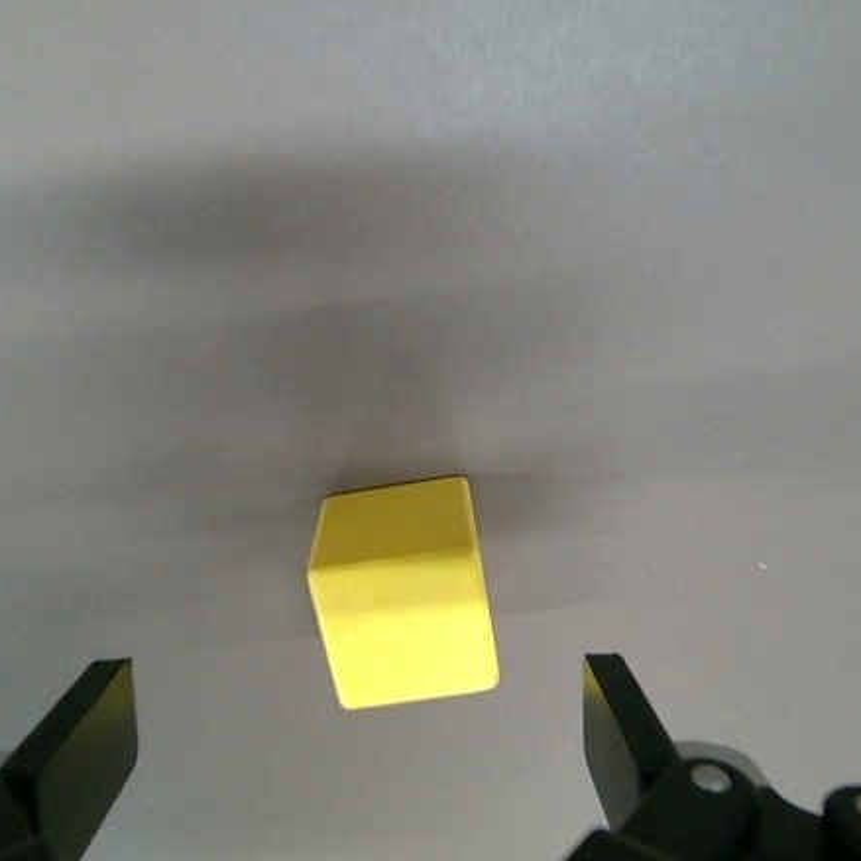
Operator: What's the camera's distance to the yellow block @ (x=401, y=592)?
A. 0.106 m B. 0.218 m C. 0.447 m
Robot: B. 0.218 m
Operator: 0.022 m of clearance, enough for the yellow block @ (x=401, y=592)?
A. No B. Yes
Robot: A. No
